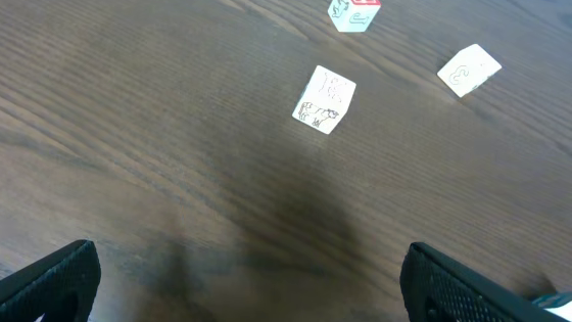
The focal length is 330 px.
Which word, right or left, makes 'the cube seen at (473, 65) is not to the ___ of the gripper' true from the camera's view?
left
If you packed items into a bag while scanning the picture left to right, would the cube seen at (473, 65) go in after the block seen at (325, 99)?
yes
